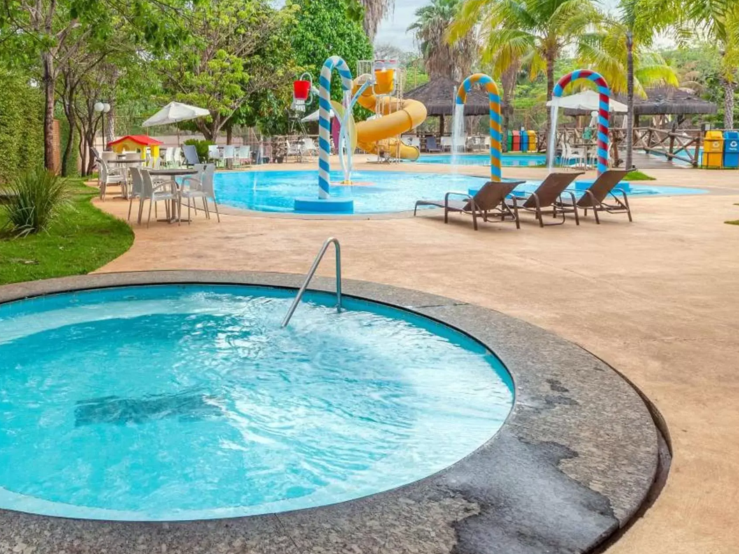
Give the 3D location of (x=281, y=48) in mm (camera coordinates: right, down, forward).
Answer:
(-3614, -9327, 29212)

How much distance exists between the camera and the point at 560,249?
30.0 feet

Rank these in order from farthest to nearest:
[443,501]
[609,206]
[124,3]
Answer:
[609,206]
[124,3]
[443,501]

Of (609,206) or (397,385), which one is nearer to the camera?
(397,385)

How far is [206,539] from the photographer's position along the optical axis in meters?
2.58

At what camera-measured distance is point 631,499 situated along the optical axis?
2.97m

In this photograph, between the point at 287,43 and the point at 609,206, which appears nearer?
the point at 609,206

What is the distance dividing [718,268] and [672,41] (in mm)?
7226

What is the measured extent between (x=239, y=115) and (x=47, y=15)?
554 inches

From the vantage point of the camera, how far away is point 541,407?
12.8ft

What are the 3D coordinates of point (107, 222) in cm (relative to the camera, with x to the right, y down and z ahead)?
(-397, -83, 1084)

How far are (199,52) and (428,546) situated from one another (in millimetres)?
25889

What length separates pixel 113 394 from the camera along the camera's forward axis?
4814mm

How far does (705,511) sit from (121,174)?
1519 cm

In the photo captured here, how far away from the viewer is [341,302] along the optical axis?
630 centimetres

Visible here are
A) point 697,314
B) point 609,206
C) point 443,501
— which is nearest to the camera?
point 443,501

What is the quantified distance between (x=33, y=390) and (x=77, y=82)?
17330 millimetres

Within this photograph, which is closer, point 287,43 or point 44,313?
point 44,313

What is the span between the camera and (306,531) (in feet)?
8.71

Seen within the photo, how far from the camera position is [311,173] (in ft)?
81.4

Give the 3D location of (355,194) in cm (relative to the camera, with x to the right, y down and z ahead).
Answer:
(-37, -203, 1773)

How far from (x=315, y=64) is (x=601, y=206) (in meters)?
24.5

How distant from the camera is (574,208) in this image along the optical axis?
11.7 m
